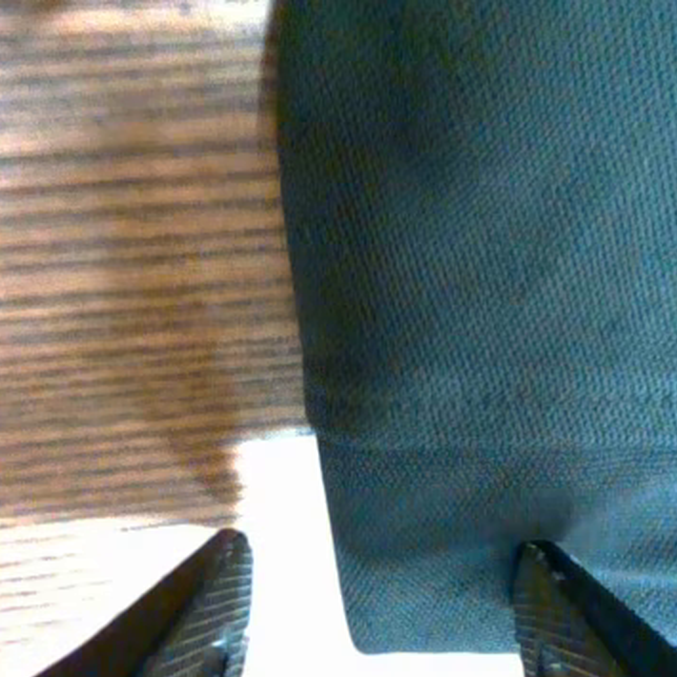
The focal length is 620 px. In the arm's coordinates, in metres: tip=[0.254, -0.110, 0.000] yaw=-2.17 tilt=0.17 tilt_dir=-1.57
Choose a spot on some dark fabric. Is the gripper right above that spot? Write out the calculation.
Dark fabric: at (643, 201)
Where the gripper would land: (382, 556)
Error right in the image ≈ 0.033 m
Error up in the image ≈ 0.055 m
Image right, in the arm's axes = (cos(yaw), sin(yaw)) = (cos(-2.17), sin(-2.17)) = (-0.564, -0.826)
Image up, in the arm's axes = (-sin(yaw), cos(yaw)) = (0.826, -0.564)
Move = error right · image right + error up · image up = 0.033 · (-0.564, -0.826) + 0.055 · (0.826, -0.564) = (0.027, -0.058) m
Goal = tip + move = (0.254, -0.110) + (0.027, -0.058) = (0.281, -0.168) m
Distance to move = √(0.027² + (-0.058)²) = 0.064 m
Lined up (within 0.02 m)? 0.064 ≥ 0.02, so no
